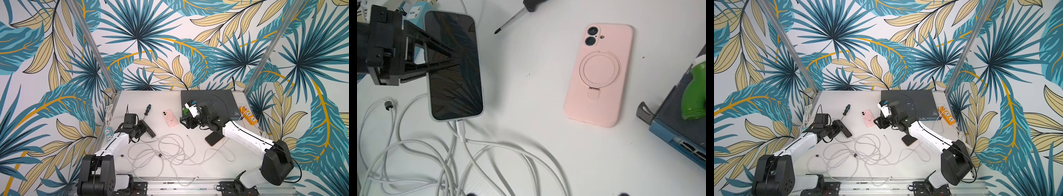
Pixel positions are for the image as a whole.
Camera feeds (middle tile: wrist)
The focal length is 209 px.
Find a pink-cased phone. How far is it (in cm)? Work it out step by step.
Pixel: (599, 74)
Opposite edges: (589, 123), (607, 24)
Size in pixels = √((607 - 589)² + (123 - 24)²) = 101 px
Real size ≈ 15.2 cm
Distance = focal length · real size / size in pixels = 209 · 15.2 / 101 = 31.5 cm
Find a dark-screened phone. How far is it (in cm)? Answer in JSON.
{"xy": [453, 66], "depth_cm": 31.4}
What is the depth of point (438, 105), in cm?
29.2
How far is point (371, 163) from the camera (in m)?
0.39
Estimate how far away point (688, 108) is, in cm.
20.6
